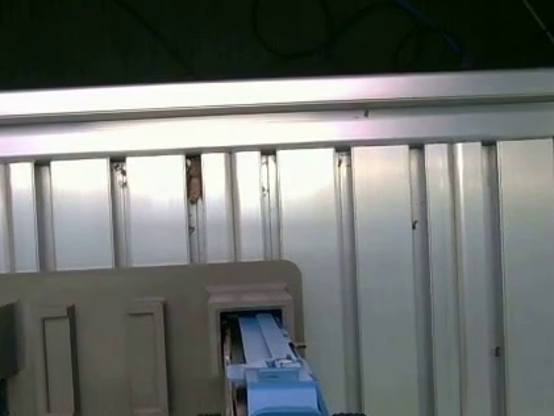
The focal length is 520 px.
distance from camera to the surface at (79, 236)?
10.6 inches
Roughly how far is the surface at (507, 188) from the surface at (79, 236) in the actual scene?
9.1 inches
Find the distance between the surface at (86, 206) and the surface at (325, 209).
5.0 inches
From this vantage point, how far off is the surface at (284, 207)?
11.0 inches
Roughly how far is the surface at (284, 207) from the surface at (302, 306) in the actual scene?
2.1 inches
